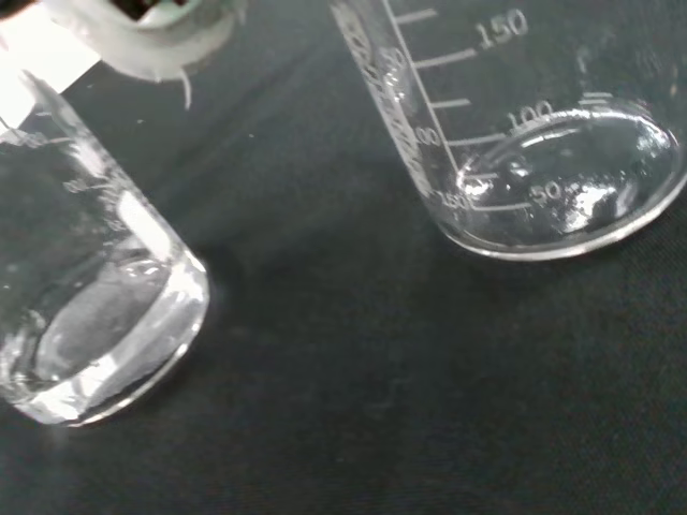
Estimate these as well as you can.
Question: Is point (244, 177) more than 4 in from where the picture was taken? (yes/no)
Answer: yes

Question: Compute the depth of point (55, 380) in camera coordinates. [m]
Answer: about 0.173 m

